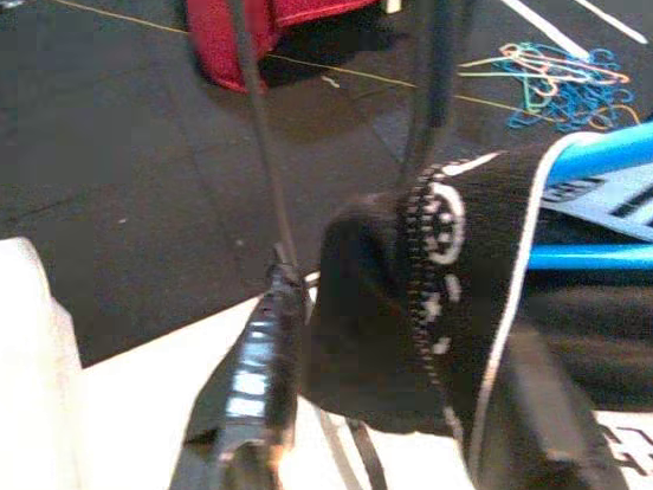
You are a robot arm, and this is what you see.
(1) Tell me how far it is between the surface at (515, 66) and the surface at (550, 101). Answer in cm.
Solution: About 15.1 centimetres.
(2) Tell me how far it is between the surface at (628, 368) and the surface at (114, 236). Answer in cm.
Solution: About 104.4 centimetres.
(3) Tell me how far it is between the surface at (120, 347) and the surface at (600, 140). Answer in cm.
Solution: About 92.2 centimetres.
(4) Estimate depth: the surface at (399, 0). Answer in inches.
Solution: About 55.4 inches.
